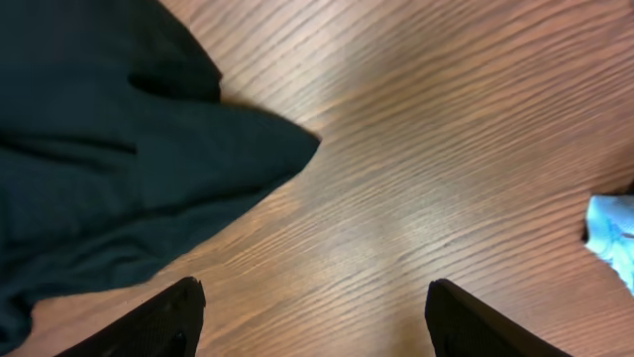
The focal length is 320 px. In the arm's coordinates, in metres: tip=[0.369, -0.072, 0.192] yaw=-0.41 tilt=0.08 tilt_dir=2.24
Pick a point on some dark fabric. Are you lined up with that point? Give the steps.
Dark fabric: pixel (140, 163)
Spot straight below the gripper: (332, 130)
Offset right in the picture ≈ -0.186 m
Offset up in the picture ≈ -0.037 m
Picture right, in the arm's axes = (cos(yaw), sin(yaw)) = (cos(-0.41), sin(-0.41)) = (0.917, -0.399)
Picture up, in the arm's axes = (-sin(yaw), cos(yaw)) = (0.399, 0.917)
Move = offset right * picture right + offset up * picture up = -0.186 * (0.917, -0.399) + (-0.037) * (0.399, 0.917) = (-0.185, 0.040) m
Target = tip + move = (0.369, -0.072) + (-0.185, 0.040) = (0.184, -0.032) m
Length of the move = sqrt((-0.185)^2 + 0.040^2) = 0.189 m
Lined up (within 0.02 m)? 0.189 >= 0.02, so no
